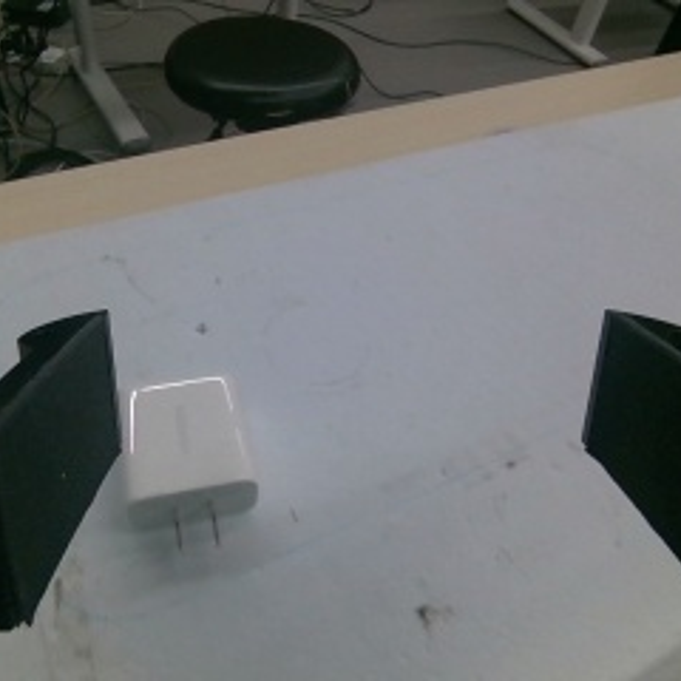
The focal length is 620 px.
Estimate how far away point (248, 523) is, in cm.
23.2
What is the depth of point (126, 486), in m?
0.209
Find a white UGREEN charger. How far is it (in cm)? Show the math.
Pixel: (191, 478)
Edges: (181, 380), (194, 519)
Span in pixels = sqrt((194 - 181)**2 + (519 - 380)**2) = 140 px
Real span ~ 5.2 cm
Depth = focal length * real span / span in pixels = 620 * 5.2 / 140 = 23.0 cm
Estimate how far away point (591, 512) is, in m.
0.247
